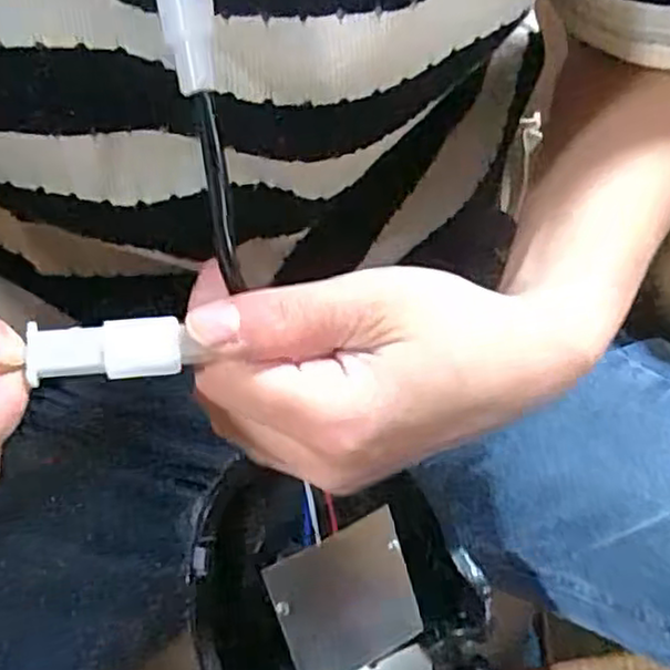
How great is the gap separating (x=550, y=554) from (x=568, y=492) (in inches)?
1.34

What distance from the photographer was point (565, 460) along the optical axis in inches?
14.70

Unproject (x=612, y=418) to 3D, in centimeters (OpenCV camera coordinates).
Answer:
(13.5, 4.0, 37.0)

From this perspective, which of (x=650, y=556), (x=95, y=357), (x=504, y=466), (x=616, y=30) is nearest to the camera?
(x=95, y=357)

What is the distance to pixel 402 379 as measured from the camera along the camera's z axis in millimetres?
196

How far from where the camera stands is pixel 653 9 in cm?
25.7

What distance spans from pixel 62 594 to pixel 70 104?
0.887ft

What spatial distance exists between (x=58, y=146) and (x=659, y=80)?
20.7 centimetres

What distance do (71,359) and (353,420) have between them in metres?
0.07

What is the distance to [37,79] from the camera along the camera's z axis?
0.21 metres

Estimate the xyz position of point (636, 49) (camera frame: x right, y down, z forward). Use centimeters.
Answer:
(10.8, -10.2, 27.3)

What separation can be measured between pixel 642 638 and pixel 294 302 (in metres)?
0.29

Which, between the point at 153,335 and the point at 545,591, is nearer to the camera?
the point at 153,335

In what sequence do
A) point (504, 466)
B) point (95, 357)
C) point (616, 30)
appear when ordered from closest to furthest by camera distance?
point (95, 357), point (616, 30), point (504, 466)

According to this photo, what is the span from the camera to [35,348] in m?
0.19

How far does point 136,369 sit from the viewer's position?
19.3 cm

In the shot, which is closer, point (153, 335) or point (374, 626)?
point (153, 335)

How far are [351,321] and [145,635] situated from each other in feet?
0.94

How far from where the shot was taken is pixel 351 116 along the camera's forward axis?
0.751 ft

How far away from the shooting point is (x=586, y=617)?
1.292 feet

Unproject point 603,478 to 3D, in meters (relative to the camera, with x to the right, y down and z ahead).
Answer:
(0.127, 0.068, 0.363)

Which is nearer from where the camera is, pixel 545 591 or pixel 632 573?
pixel 632 573

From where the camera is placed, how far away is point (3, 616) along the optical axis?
15.00 inches
